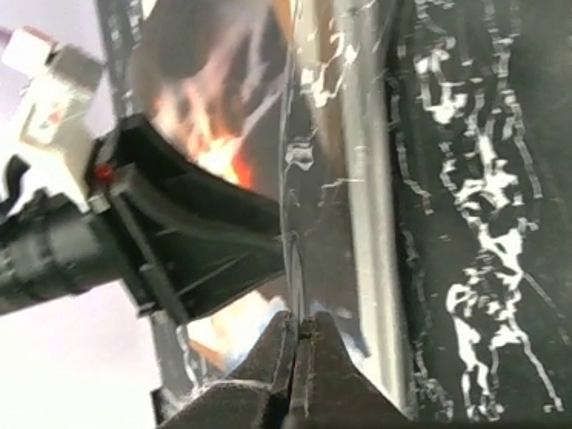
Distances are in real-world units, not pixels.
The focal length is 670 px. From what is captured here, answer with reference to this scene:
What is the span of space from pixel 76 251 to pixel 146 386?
579 millimetres

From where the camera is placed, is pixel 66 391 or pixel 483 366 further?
pixel 66 391

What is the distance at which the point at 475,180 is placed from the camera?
35.6 centimetres

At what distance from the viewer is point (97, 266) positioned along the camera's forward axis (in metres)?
0.384

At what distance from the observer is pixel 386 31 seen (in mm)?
395

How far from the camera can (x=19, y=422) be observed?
2.728 ft

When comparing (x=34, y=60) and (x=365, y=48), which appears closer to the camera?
(x=34, y=60)

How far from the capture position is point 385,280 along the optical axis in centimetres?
40.9

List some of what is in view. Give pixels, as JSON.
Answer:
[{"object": "clear pane", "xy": [297, 177]}]

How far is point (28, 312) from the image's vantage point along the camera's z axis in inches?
32.60

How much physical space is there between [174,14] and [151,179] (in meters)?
0.292

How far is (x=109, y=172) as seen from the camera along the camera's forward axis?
1.191ft

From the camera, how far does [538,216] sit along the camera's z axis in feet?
1.061

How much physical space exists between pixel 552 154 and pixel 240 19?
0.306 m

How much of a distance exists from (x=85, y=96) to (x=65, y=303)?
1.862 ft

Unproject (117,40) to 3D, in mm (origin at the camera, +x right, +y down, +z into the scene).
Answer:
(-193, -200, 796)

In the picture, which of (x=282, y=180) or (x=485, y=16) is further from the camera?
(x=282, y=180)

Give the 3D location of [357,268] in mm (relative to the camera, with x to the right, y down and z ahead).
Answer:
(46, 35, 424)
